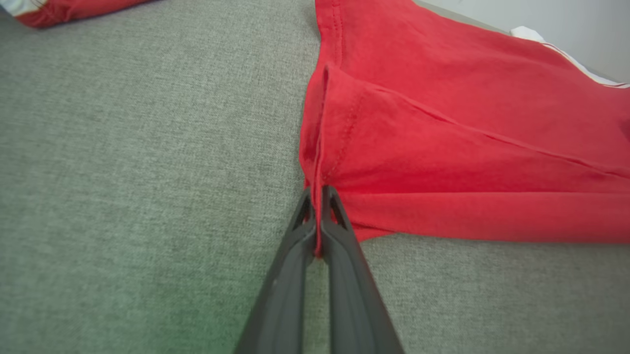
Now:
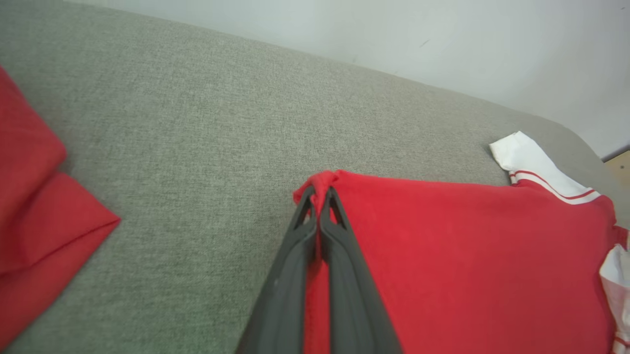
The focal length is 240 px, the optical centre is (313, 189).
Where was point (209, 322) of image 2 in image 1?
[268, 18]
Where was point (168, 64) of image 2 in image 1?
out of view
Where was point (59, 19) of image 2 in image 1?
out of view
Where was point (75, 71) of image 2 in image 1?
out of view
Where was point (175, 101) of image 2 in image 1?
out of view
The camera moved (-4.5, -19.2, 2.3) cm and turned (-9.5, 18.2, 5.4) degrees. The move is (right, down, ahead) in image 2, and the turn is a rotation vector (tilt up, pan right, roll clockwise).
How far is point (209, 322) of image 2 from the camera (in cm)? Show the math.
In image 1: (268, 18)
Lens distortion: small
Without the rotation = (268, 18) rotated by (9.5, -18.2, -5.4) degrees = (140, -74)
Shift in y = -74 - 322 = -396 px
Pixels from centre = -74 - 189 = -263 px
Depth = (focal length * move down - pixels from centre * move ahead) / shift = (240 * (-19.2) - (-263) * 2.3) / (-396) = (-4608 - (-604.9)) / (-396) = -4003.1 / (-396) = 10.1 cm
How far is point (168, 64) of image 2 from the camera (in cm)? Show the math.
In image 1: out of view, so can't triangulate
Estimated depth ≈ 15.7 cm
